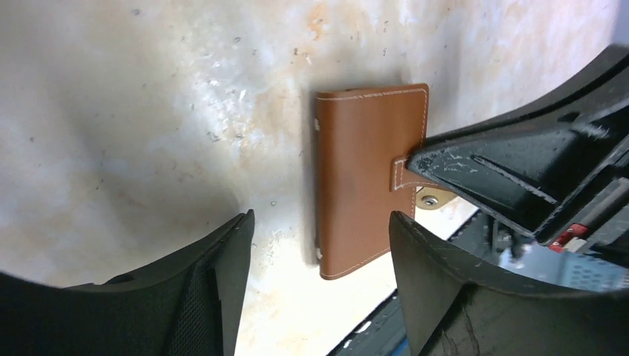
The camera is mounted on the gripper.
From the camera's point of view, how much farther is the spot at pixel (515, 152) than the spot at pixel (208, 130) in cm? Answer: 4.2 centimetres
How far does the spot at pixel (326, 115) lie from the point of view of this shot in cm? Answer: 15.3 centimetres
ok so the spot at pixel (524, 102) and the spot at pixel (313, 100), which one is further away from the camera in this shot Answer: the spot at pixel (524, 102)
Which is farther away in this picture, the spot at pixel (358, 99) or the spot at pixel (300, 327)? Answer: the spot at pixel (300, 327)
